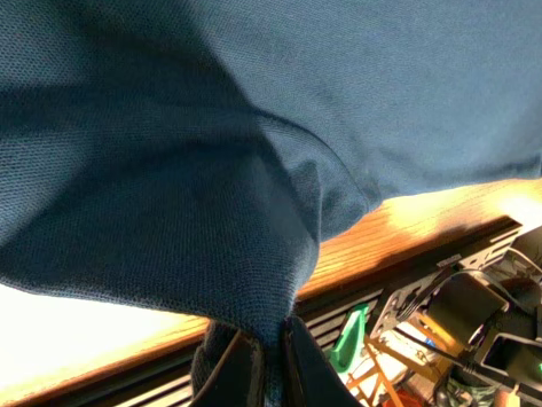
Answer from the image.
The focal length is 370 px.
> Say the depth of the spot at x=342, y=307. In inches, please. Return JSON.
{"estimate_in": 12.2}
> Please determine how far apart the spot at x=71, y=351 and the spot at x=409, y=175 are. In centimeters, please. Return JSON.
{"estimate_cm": 24.7}
